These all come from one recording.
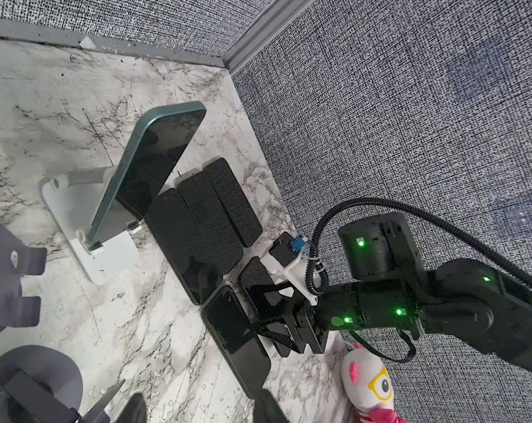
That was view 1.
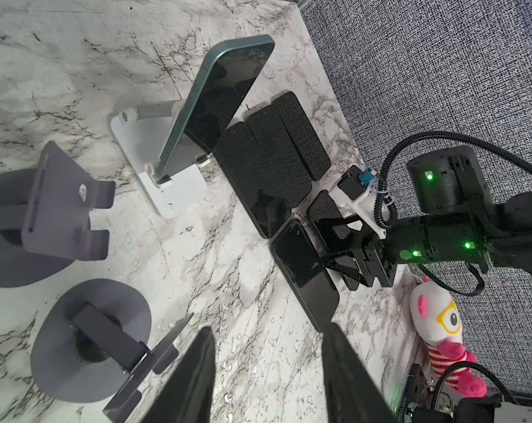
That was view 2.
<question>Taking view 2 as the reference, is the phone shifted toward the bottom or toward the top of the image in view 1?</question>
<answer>Toward the bottom.</answer>
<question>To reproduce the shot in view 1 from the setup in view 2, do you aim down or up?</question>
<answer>Up.</answer>
